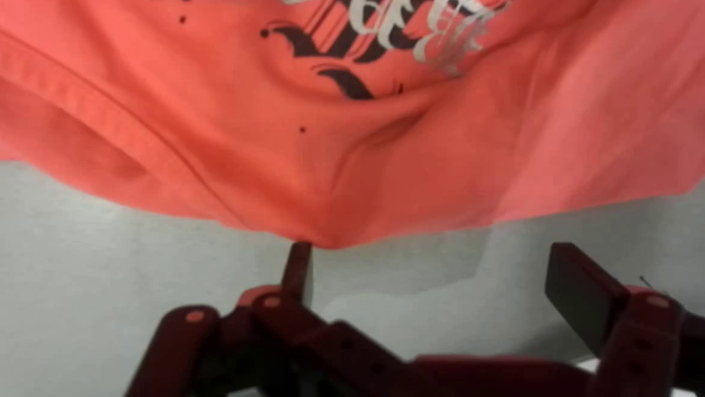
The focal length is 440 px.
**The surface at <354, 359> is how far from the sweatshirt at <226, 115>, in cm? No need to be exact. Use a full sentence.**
The sweatshirt at <226, 115> and the surface at <354, 359> are 10 cm apart.

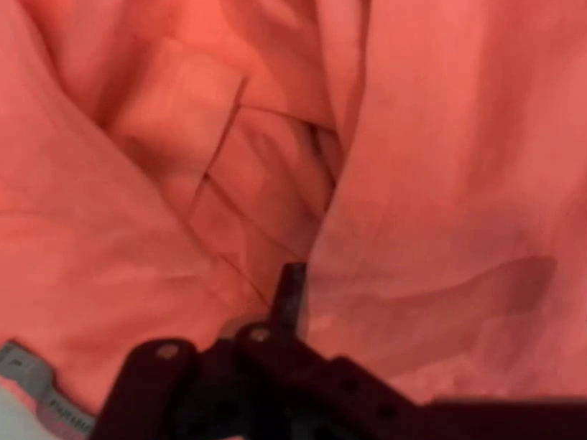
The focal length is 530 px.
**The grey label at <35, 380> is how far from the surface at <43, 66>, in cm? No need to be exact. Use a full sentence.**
The surface at <43, 66> and the grey label at <35, 380> are 12 cm apart.

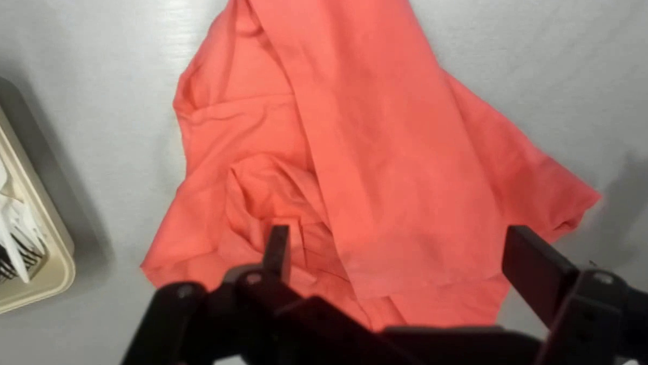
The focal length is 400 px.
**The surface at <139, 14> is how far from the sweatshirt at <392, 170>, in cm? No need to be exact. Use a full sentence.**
The sweatshirt at <392, 170> and the surface at <139, 14> are 26 cm apart.

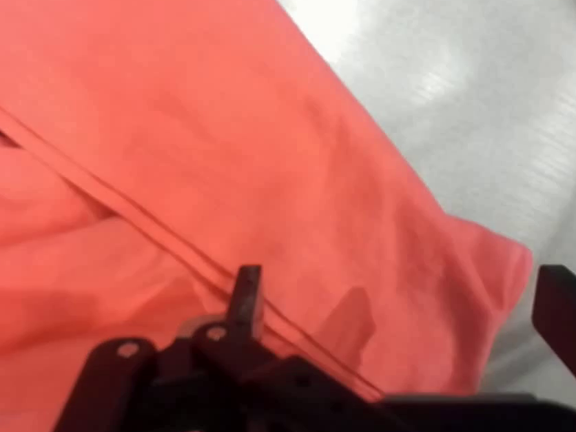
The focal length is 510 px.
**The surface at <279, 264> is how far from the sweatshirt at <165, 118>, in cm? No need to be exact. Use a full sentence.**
The sweatshirt at <165, 118> and the surface at <279, 264> are 8 cm apart.

